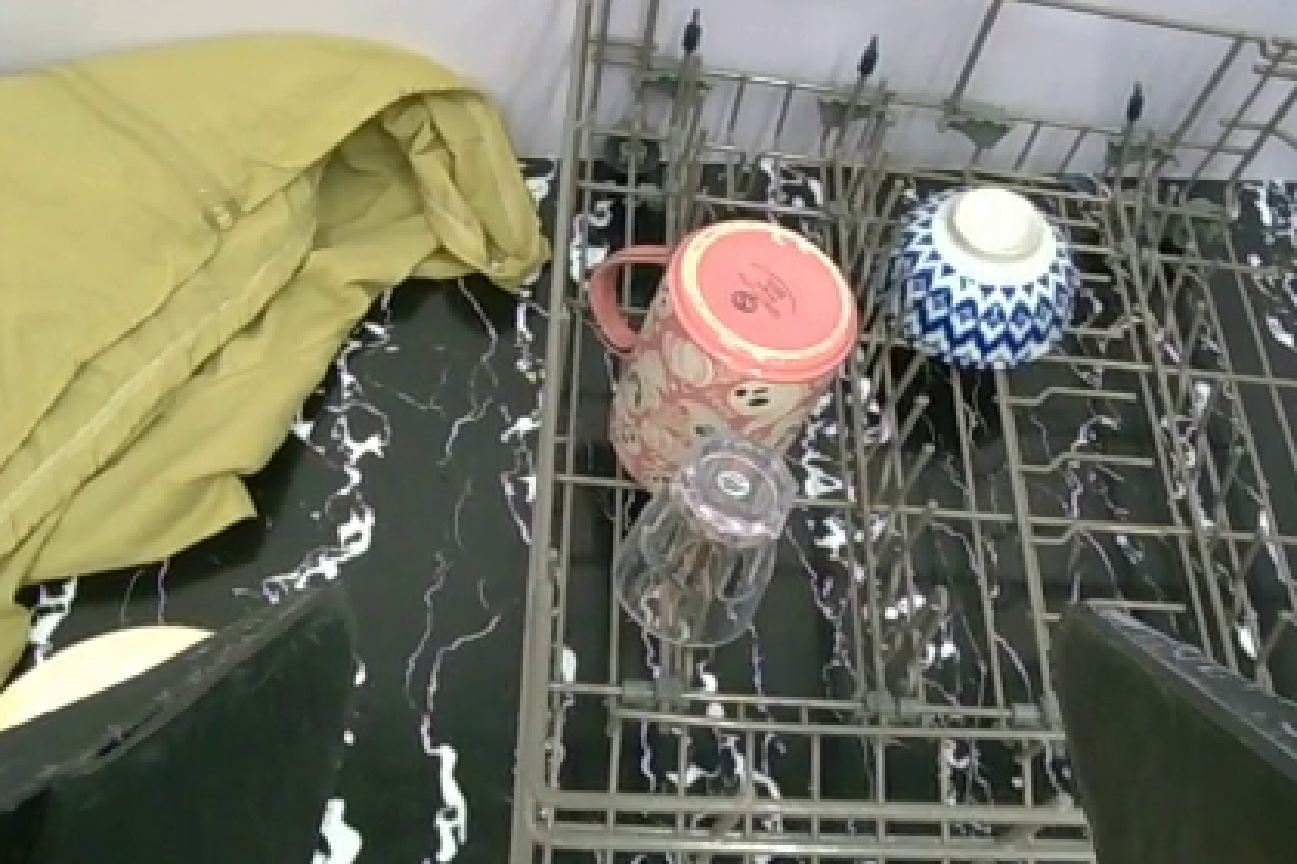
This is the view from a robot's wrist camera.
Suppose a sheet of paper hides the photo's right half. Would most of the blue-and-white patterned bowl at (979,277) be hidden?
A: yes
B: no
A

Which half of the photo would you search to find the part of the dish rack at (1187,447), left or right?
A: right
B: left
A

